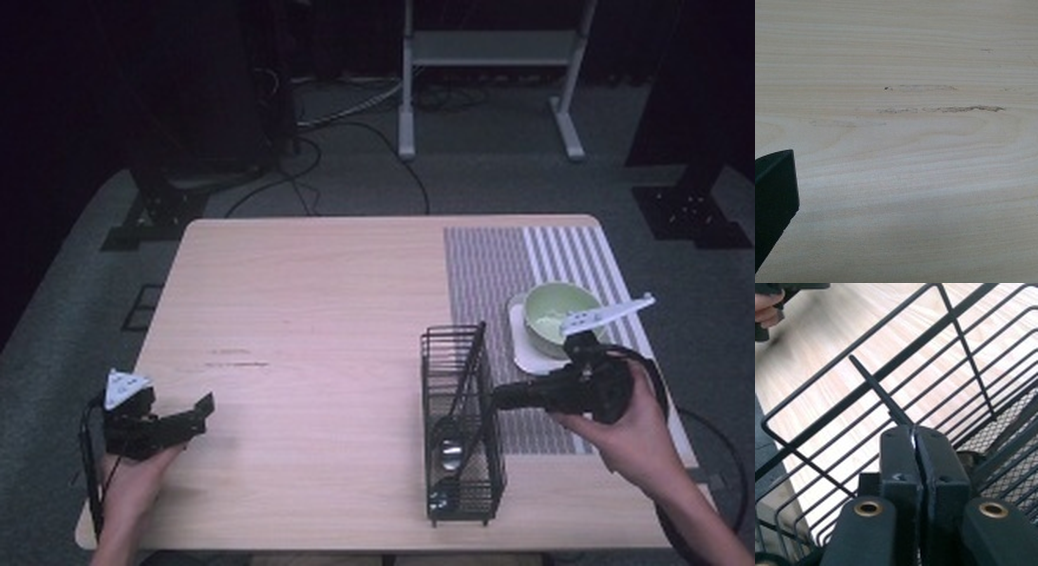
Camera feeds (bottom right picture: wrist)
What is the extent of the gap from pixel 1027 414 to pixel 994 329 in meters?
0.183

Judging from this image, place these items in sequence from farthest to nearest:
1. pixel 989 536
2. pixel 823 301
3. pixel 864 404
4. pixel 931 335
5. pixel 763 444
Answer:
pixel 763 444 → pixel 823 301 → pixel 864 404 → pixel 931 335 → pixel 989 536

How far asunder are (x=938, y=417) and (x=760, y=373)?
29.8 cm

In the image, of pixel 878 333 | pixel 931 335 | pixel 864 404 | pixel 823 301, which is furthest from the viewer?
pixel 823 301

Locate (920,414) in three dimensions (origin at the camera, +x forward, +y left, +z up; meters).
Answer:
(0.318, -0.022, 0.009)

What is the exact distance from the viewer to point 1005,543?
0.061 m

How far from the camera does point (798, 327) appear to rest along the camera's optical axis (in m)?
0.500

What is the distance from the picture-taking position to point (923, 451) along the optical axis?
0.096 metres

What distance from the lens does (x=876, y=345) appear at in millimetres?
397

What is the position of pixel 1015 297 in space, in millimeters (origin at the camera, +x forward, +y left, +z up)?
(344, -116, 125)

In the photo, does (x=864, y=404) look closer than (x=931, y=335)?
No

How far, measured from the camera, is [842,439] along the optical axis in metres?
0.343

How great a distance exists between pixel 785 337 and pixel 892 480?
0.476 meters

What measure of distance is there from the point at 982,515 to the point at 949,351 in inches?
11.51

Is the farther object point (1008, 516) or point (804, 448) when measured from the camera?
point (804, 448)

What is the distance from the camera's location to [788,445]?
0.580ft

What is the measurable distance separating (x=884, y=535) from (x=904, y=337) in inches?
13.48

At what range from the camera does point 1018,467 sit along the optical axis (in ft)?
0.836

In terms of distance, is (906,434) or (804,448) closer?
(906,434)

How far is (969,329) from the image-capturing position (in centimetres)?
19.0

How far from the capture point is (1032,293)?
33.8 cm

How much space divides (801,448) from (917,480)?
303 mm

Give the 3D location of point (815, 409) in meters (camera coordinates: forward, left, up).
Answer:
(0.385, 0.093, 0.017)
